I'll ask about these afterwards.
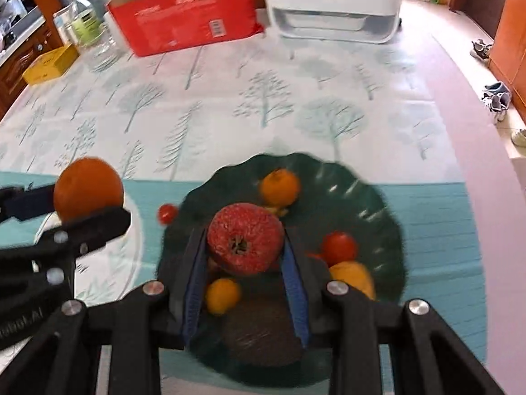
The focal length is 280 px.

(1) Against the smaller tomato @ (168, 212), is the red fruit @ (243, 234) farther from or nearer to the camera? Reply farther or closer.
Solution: closer
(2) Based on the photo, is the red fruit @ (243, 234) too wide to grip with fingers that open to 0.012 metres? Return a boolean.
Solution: True
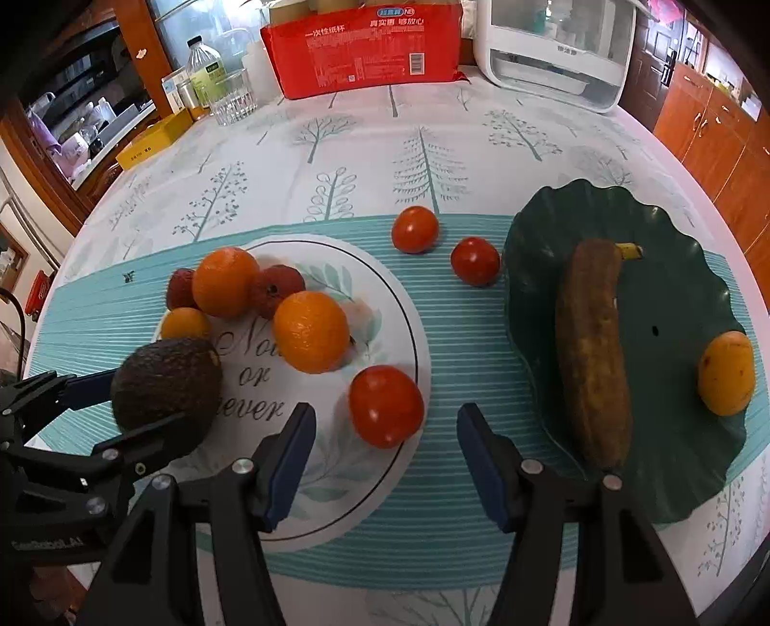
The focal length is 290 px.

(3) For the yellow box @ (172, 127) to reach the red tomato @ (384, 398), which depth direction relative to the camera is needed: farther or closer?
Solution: closer
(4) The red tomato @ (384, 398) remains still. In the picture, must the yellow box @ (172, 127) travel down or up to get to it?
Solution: down
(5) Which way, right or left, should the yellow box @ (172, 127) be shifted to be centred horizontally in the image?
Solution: right
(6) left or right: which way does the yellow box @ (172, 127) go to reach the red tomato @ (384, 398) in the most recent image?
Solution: right
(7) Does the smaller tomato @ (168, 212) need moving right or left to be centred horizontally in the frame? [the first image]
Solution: right
